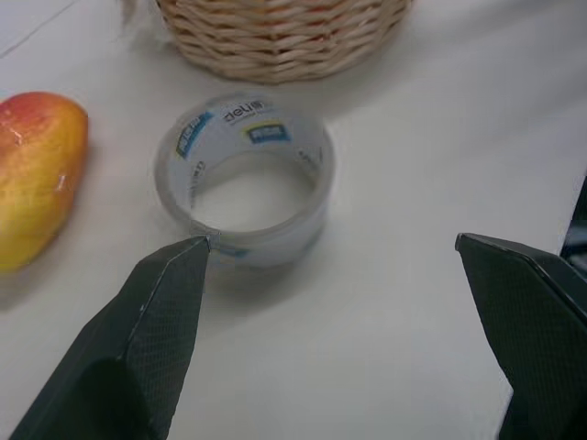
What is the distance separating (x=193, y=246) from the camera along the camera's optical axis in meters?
0.089

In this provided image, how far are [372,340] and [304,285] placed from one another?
1.66 inches

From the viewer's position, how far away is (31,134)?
0.183 m

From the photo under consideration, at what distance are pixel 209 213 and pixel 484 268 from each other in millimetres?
147

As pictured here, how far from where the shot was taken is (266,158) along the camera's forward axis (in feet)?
0.703

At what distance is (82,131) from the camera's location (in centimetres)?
20.4

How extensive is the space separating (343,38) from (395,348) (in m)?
0.180

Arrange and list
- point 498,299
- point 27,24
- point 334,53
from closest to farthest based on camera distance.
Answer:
point 498,299, point 334,53, point 27,24

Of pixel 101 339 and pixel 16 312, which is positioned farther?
pixel 16 312

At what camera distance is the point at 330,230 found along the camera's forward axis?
0.195 metres

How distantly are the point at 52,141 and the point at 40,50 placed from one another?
14.4cm

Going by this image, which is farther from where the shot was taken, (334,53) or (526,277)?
(334,53)

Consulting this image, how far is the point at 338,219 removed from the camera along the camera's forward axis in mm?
197

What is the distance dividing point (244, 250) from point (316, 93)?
0.124 meters

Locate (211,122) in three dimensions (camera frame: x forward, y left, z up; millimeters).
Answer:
(193, 44, 53)

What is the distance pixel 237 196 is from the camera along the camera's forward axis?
20.4 centimetres

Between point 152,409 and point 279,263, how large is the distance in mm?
126

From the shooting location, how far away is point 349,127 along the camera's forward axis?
224 millimetres

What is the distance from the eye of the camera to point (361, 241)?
192 mm

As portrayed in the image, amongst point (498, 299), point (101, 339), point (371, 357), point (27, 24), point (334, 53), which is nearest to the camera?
point (101, 339)

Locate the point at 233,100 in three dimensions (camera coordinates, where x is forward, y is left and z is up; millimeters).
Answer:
(188, 31, 63)

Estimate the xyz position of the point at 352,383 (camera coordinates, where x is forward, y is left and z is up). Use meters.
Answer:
(0.163, -0.027, -0.074)

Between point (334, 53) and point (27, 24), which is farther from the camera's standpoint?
point (27, 24)
